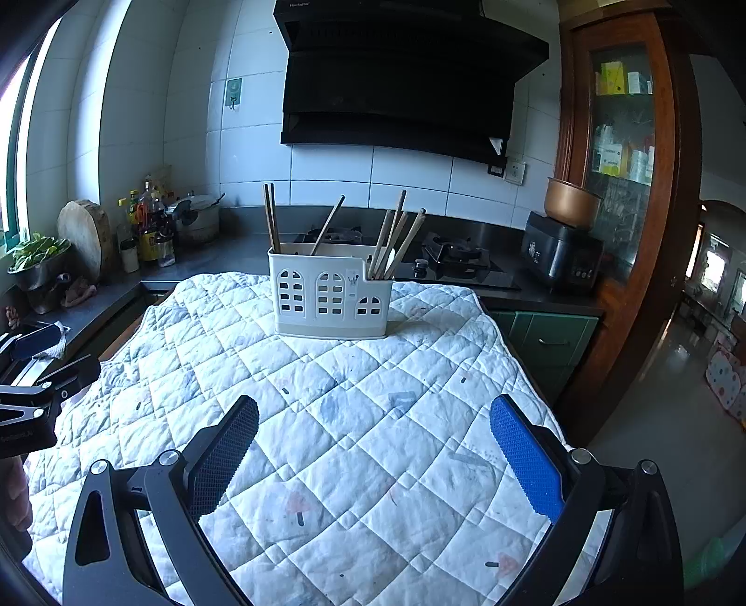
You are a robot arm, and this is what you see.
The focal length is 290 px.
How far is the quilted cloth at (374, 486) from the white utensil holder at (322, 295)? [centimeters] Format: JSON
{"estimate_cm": 28.5}
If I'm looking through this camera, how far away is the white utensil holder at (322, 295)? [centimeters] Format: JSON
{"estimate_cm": 43.8}
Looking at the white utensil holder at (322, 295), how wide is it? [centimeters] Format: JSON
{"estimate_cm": 18.7}
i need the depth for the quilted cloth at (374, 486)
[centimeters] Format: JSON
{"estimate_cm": 25.5}
